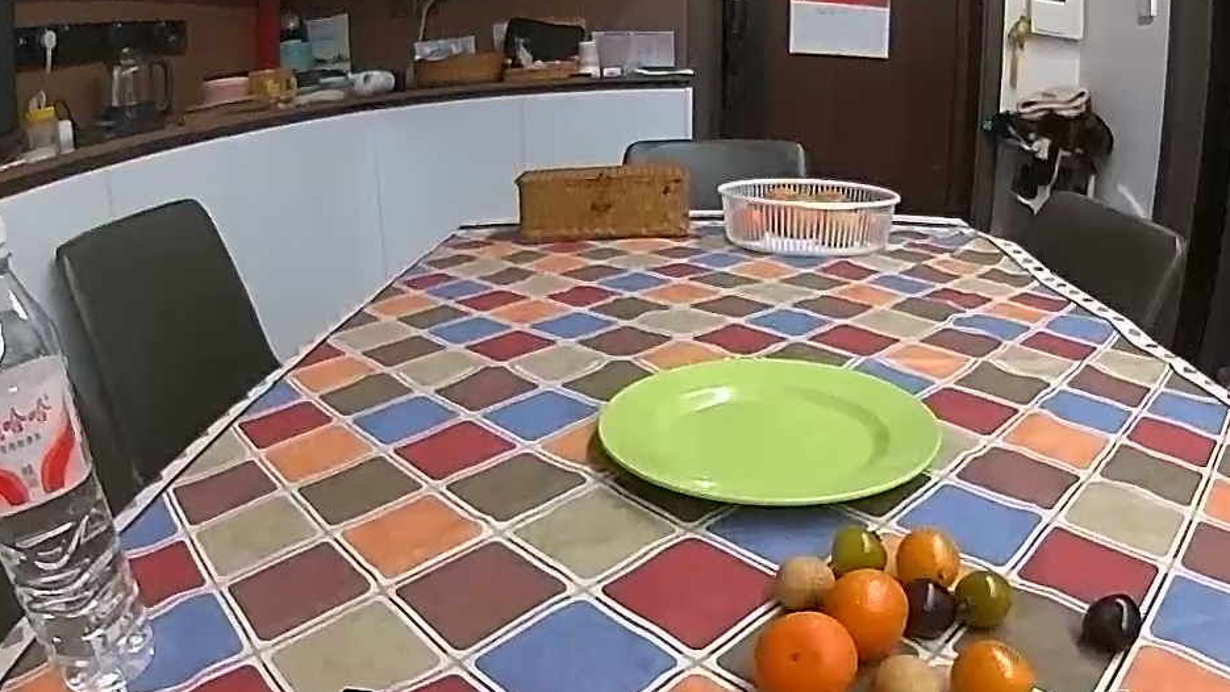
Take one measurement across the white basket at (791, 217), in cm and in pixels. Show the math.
Actual span ≈ 23.5 cm
Edge pixels: (723, 215), (891, 218)
Apparent span = √((891 - 723)² + (218 - 215)²) = 168 px
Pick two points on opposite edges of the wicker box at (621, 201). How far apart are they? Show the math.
Actual span ≈ 24.7 cm
Edge pixels: (520, 205), (687, 199)
Apparent span = √((687 - 520)² + (205 - 199)²) = 167 px
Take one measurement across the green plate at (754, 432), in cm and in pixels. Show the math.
Actual span ≈ 21.8 cm
Edge pixels: (599, 420), (938, 444)
Apparent span = √((938 - 599)² + (444 - 420)²) = 340 px
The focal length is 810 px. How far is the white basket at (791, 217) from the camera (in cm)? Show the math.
Distance = focal length · actual span / apparent span = 810 · 23.5 / 168 = 113.3 cm
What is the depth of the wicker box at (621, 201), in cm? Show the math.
Distance = focal length · actual span / apparent span = 810 · 24.7 / 167 = 119.8 cm
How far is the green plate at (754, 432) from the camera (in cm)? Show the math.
Distance = focal length · actual span / apparent span = 810 · 21.8 / 340 = 51.9 cm
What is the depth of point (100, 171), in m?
0.875
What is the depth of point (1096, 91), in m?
2.158
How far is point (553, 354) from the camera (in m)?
0.694
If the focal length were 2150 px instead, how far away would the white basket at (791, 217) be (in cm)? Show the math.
Distance = focal length · actual span / apparent span = 2150 · 23.5 / 168 = 300.7 cm
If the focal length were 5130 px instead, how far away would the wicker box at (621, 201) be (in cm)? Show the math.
Distance = focal length · actual span / apparent span = 5130 · 24.7 / 167 = 758.7 cm
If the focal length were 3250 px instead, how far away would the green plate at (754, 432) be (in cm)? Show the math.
Distance = focal length · actual span / apparent span = 3250 · 21.8 / 340 = 208.4 cm
